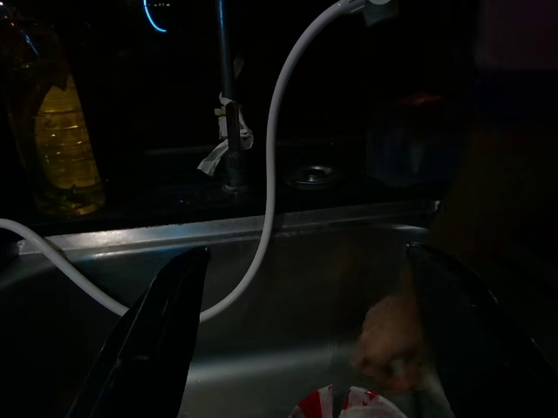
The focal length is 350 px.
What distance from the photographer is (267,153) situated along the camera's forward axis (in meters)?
0.40

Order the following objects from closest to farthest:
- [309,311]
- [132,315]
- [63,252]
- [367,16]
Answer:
[132,315], [367,16], [63,252], [309,311]

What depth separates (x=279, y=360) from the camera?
1.467ft

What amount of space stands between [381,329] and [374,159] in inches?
8.84

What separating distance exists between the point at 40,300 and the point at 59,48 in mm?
265

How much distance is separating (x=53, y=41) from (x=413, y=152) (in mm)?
431

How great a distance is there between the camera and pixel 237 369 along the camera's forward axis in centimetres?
44.0

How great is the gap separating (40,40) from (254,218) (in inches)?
11.44

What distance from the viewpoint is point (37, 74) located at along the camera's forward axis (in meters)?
0.38

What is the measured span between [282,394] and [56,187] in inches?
14.39

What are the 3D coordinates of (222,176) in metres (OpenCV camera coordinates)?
(-0.077, -0.036, 0.494)

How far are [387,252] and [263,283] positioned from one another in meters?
0.16

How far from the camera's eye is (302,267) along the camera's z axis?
429 mm

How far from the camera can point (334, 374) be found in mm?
434

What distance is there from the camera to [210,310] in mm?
400

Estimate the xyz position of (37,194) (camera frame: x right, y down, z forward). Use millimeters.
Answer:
(-287, -9, 419)

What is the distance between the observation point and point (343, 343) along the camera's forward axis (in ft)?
1.51

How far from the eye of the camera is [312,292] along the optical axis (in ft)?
1.44

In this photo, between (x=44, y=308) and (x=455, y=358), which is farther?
(x=44, y=308)

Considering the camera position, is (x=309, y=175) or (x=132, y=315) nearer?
(x=132, y=315)

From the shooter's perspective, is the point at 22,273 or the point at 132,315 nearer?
the point at 132,315

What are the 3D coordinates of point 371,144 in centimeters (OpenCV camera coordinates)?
(12.7, -7.7, 47.4)

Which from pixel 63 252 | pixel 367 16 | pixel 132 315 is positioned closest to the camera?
pixel 132 315
